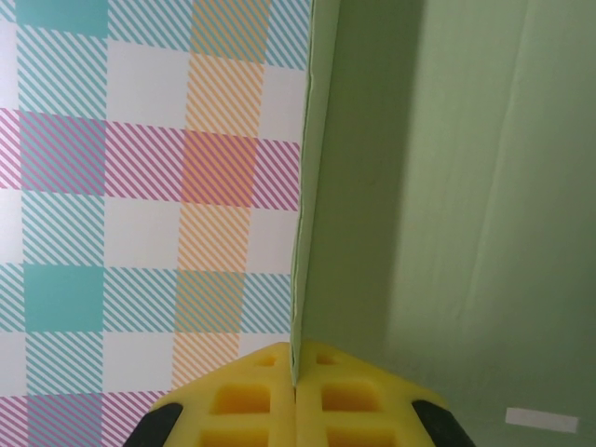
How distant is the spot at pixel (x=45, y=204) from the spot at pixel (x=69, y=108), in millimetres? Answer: About 114mm.
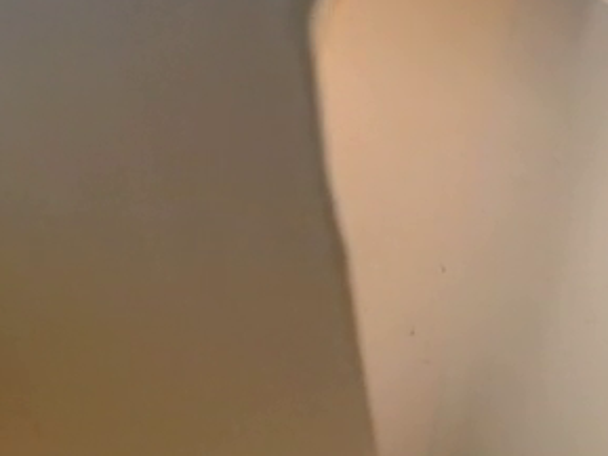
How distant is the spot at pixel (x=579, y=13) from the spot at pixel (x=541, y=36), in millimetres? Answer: About 15mm.
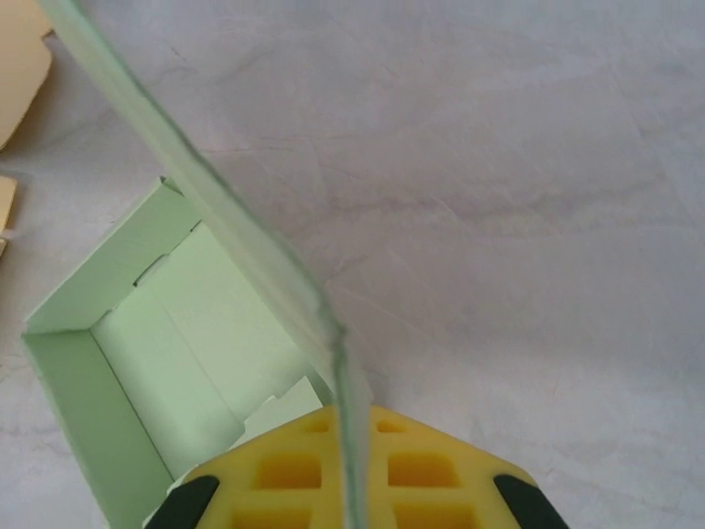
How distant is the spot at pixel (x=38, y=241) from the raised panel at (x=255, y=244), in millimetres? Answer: About 151mm.
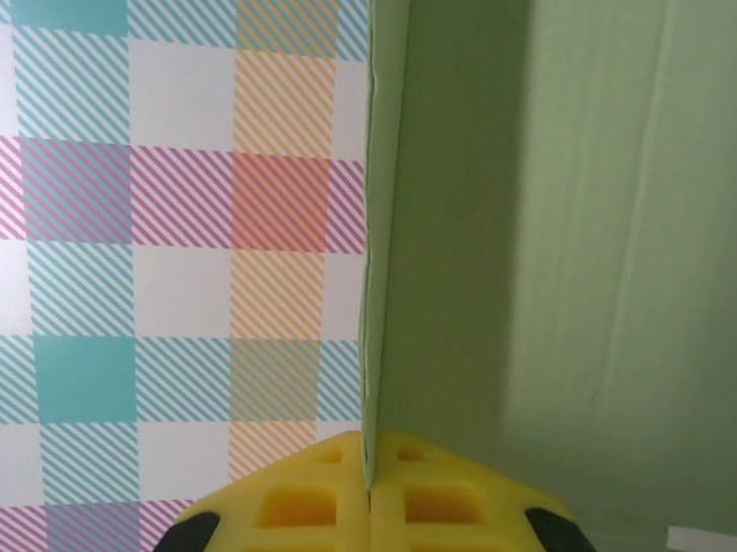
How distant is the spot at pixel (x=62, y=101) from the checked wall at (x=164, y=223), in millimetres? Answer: About 129mm.
